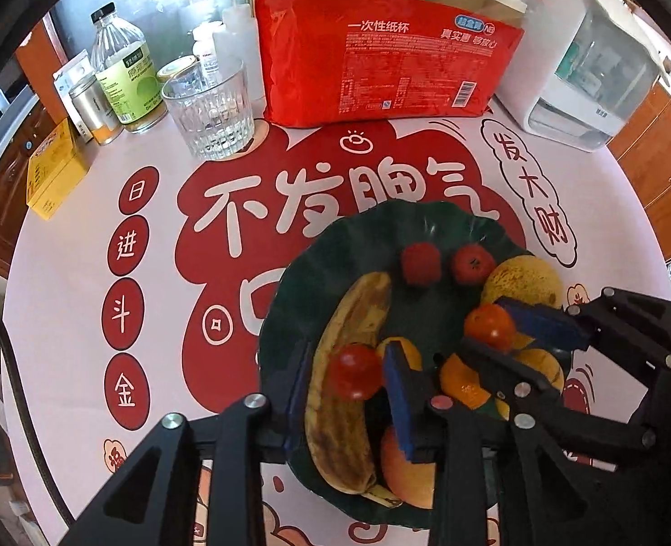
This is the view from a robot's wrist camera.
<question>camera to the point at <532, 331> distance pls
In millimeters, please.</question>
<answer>115 millimeters</answer>
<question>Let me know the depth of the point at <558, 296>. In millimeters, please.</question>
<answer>130 millimeters</answer>
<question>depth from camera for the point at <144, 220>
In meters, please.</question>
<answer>0.22 meters</answer>
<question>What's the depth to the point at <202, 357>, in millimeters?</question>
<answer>181 millimeters</answer>
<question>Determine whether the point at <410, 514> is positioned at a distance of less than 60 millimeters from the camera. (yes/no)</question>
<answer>no</answer>
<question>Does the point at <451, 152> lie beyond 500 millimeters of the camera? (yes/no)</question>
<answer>no</answer>
